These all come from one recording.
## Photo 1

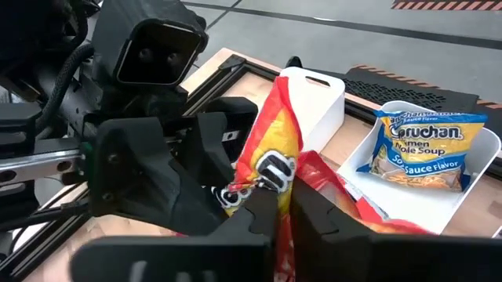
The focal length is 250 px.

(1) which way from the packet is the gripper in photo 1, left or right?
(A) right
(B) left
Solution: B
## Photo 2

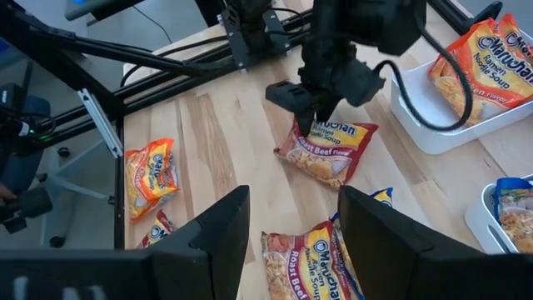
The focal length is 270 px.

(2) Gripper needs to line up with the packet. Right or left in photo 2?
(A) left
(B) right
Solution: A
